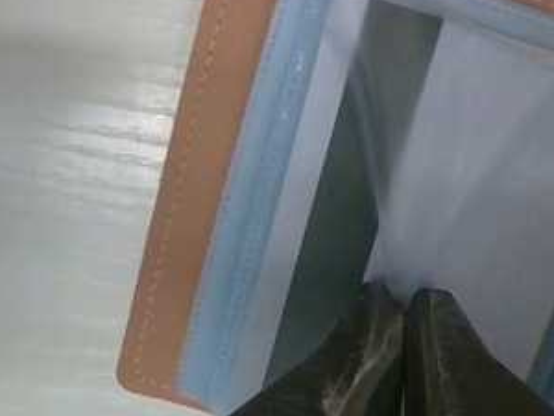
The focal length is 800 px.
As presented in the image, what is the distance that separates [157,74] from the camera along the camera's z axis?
0.156 metres

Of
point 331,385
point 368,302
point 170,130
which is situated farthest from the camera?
point 170,130

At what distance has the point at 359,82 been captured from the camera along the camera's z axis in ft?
0.468

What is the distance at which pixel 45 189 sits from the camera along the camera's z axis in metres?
0.168

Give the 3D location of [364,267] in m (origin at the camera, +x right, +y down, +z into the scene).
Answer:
(0.017, 0.011, 0.152)

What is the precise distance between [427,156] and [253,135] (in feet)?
0.109

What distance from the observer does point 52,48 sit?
158 millimetres

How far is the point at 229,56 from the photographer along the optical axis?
0.150m

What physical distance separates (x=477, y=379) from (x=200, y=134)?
82 mm

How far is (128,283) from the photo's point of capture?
6.73 inches

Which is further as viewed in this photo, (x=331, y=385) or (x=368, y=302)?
(x=368, y=302)

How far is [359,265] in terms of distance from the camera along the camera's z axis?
0.152m

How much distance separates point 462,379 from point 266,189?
7.0cm

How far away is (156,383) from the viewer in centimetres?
17.7

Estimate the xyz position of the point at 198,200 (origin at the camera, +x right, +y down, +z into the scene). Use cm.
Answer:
(-1.4, -0.1, 16.1)

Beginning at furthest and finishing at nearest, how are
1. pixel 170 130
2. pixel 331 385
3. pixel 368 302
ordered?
pixel 170 130 → pixel 368 302 → pixel 331 385

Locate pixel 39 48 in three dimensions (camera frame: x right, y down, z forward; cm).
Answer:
(-4.3, -3.0, 15.9)

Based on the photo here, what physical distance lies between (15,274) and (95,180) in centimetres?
2.8

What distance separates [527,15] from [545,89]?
0.046 feet

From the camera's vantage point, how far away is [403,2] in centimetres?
13.9

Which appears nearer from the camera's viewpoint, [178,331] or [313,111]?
[313,111]

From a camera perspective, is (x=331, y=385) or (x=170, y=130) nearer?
(x=331, y=385)
